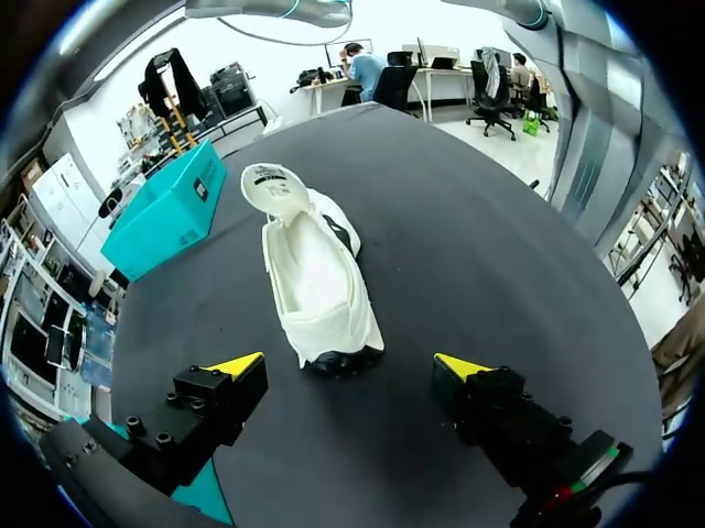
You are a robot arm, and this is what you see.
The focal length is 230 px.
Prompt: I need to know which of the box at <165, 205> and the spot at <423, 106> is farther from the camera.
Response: The spot at <423, 106>

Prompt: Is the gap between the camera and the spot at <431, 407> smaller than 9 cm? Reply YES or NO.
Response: NO

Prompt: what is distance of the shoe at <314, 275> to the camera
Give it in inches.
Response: 9.3 in

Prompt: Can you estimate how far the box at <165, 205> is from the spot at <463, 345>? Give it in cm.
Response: 53.5 cm

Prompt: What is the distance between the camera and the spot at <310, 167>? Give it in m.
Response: 0.513 m

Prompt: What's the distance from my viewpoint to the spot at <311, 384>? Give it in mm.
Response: 226 mm

